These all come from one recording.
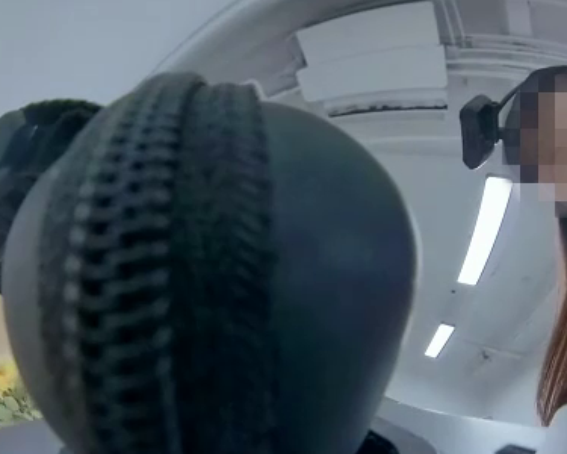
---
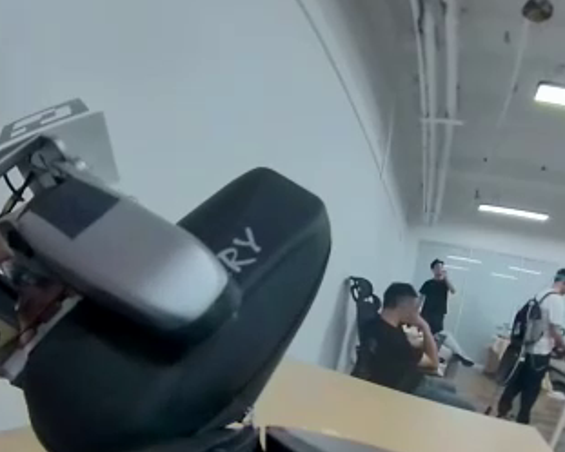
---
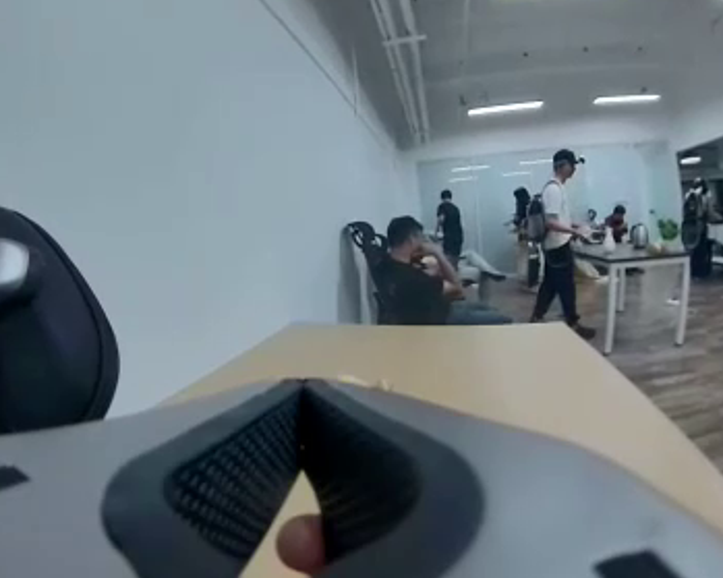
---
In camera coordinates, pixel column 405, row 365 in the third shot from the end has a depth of 386 cm.
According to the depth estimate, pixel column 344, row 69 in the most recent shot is 199 cm from the camera.
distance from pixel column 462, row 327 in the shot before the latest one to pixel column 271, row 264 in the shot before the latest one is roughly 491 cm
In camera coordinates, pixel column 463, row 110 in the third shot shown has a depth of 431 cm.
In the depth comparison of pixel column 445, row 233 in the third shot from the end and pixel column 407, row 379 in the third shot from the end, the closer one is pixel column 445, row 233 in the third shot from the end.
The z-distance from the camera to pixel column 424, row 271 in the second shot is 427 cm.
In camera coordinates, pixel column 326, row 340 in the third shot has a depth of 104 cm.
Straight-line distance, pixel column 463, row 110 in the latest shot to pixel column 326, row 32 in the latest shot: 336 cm.
